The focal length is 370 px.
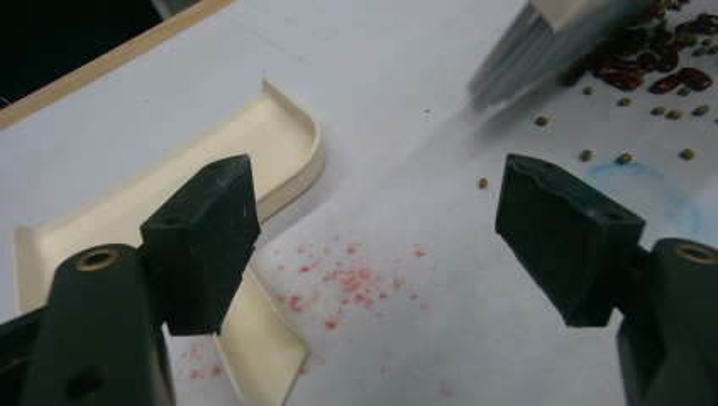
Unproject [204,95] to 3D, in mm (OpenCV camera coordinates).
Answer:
(-120, -84, 284)

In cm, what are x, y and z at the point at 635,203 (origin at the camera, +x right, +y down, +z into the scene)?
(12.4, 0.0, 16.3)

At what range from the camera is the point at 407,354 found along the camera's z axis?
14.6cm

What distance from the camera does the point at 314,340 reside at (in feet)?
0.513

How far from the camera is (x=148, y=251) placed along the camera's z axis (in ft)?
0.243

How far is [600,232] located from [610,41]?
214 mm

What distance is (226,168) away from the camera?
0.098 m

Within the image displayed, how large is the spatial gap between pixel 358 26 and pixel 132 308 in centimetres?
29.0

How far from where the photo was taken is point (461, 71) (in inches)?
9.41

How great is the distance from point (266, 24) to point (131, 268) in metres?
0.317

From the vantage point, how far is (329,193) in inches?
7.93

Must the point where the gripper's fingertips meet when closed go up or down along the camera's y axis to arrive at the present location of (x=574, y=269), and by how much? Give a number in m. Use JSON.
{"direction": "down", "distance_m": 0.019}

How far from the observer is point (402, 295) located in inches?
6.31

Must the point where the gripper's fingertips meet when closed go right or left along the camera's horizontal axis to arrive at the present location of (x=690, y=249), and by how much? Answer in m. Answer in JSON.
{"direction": "right", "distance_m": 0.060}

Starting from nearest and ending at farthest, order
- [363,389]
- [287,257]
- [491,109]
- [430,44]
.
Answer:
[363,389]
[287,257]
[491,109]
[430,44]

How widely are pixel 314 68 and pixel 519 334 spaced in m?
0.224

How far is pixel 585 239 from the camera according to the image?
7.5 cm

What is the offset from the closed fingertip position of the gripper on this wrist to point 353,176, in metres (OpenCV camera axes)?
(-0.008, -0.010, 0.097)

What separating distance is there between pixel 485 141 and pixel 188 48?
11.14 inches

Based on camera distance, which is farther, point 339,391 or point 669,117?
point 669,117

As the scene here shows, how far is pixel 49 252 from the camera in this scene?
21.4cm

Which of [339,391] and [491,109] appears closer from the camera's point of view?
[339,391]

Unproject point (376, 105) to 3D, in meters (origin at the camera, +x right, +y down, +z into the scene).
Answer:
(0.011, -0.063, 0.236)

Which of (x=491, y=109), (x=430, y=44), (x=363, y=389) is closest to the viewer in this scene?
(x=363, y=389)

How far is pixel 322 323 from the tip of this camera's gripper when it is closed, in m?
0.080

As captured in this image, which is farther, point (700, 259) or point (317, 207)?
point (317, 207)

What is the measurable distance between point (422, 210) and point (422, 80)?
0.338 ft
